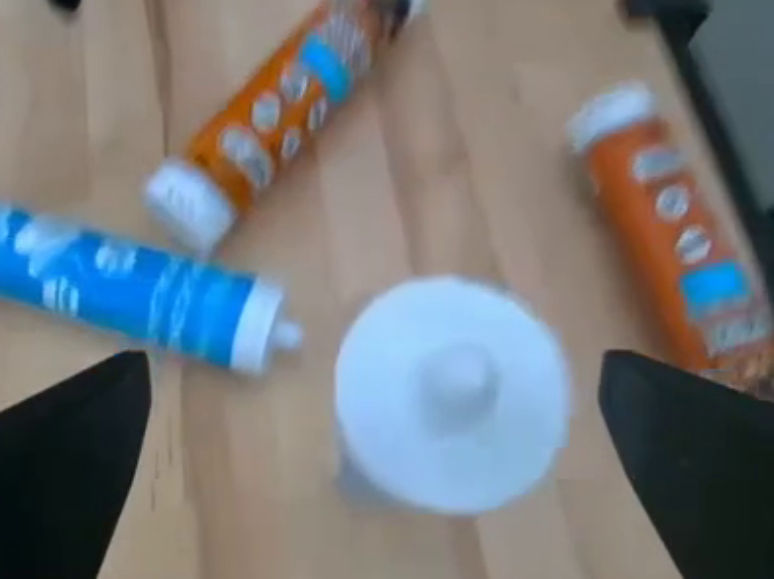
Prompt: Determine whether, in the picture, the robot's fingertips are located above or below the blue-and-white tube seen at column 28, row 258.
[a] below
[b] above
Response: a

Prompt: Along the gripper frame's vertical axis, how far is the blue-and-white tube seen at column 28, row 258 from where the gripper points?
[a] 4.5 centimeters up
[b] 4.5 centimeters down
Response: b

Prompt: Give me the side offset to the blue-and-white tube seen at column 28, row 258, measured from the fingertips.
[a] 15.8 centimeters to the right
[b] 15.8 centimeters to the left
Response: b

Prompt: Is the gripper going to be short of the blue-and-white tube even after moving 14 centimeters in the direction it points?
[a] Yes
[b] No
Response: a

